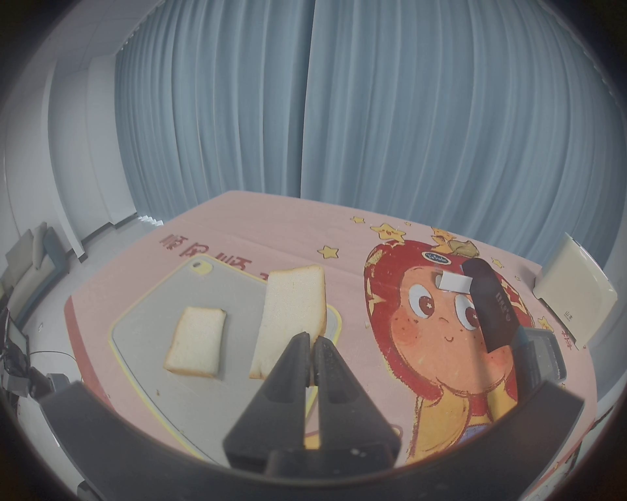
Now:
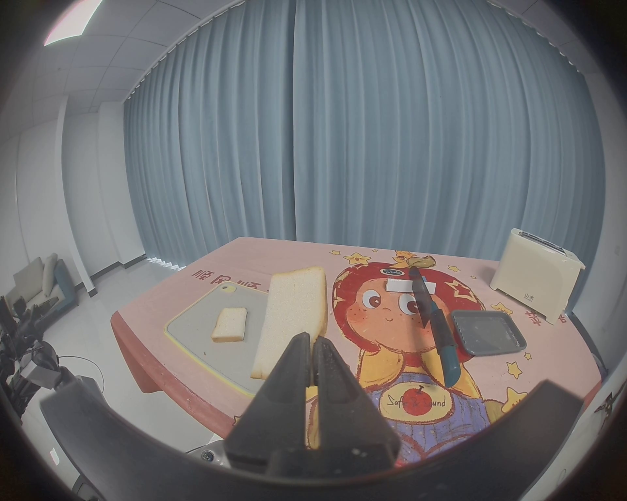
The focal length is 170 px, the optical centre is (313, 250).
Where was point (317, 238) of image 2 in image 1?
[326, 198]
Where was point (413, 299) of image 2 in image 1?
[471, 305]
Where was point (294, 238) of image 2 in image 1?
[298, 195]
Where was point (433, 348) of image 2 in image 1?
[499, 384]
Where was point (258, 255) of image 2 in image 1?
[251, 215]
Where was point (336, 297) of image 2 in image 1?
[372, 295]
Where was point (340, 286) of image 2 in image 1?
[375, 275]
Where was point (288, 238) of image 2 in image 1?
[291, 194]
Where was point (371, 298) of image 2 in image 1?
[421, 300]
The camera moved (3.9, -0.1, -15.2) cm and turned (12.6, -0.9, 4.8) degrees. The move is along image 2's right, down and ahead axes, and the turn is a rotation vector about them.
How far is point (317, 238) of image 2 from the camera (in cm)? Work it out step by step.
Same point in image 1: (326, 198)
Lens distortion: small
Corrected for the turn = (326, 198) rotated by (-12.6, 0.9, -4.8) degrees = (325, 236)
Parallax in x = 325 − 317 = 8 px, too small to triangulate
Estimated depth ≈ 117.8 cm
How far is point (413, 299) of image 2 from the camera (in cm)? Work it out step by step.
Same point in image 1: (471, 305)
Lens distortion: too large to triangulate
Estimated depth ≈ 32.2 cm
